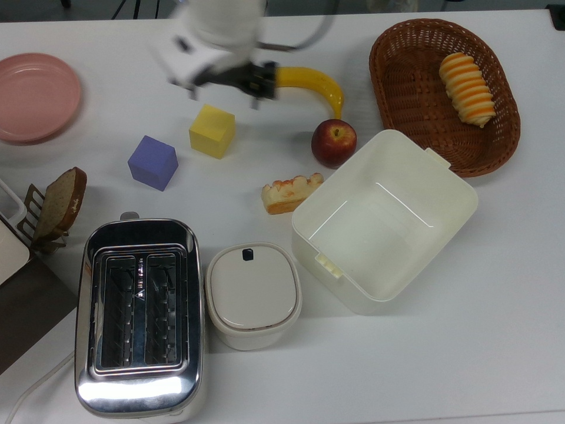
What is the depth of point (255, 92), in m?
0.740
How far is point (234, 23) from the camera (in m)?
0.545
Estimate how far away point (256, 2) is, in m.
0.521
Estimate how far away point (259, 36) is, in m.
0.598
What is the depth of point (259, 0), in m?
0.520
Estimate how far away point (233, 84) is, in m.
0.709
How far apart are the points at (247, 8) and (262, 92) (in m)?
0.231
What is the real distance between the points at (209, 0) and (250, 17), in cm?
5.2
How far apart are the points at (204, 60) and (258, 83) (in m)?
0.179
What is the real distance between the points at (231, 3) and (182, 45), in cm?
10.1
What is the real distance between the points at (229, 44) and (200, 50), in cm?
3.4
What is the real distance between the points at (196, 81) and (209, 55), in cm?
14.3
